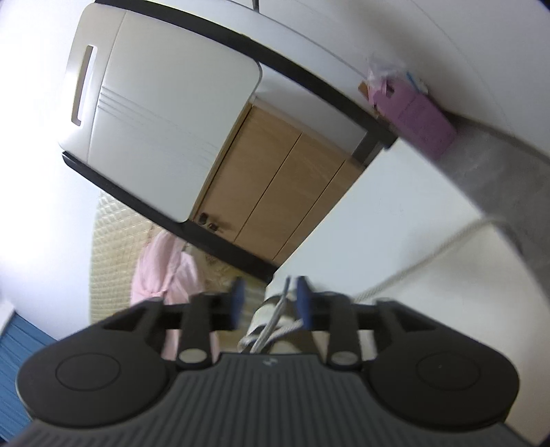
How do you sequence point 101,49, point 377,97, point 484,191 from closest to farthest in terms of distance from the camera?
point 101,49
point 484,191
point 377,97

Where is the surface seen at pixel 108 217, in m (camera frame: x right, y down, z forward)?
(-0.811, -0.023, 1.128)

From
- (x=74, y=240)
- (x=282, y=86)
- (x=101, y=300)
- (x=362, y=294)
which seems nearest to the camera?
(x=362, y=294)

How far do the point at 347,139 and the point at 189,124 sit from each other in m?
0.937

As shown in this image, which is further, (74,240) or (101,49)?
(74,240)

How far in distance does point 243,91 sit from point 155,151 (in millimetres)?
169

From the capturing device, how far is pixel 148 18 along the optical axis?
9.50 inches

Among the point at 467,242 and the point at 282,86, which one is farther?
the point at 282,86

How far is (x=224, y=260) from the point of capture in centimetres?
46.3

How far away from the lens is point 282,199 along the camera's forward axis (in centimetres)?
74.7

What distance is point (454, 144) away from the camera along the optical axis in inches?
25.09

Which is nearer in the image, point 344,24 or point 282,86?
point 344,24

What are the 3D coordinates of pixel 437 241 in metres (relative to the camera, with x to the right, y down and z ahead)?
(0.138, 0.016, 0.176)

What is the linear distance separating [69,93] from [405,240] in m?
0.558

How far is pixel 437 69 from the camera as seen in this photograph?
40.5 centimetres

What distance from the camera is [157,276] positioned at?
0.773 meters

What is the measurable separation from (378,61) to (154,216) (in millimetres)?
683

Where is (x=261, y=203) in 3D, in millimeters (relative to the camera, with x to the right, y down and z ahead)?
(-18, -53, 751)

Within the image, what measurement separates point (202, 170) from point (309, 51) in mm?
869

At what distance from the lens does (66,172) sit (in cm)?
111.6

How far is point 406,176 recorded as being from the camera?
0.811ft

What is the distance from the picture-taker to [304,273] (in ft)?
1.214

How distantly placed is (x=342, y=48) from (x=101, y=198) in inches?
49.29
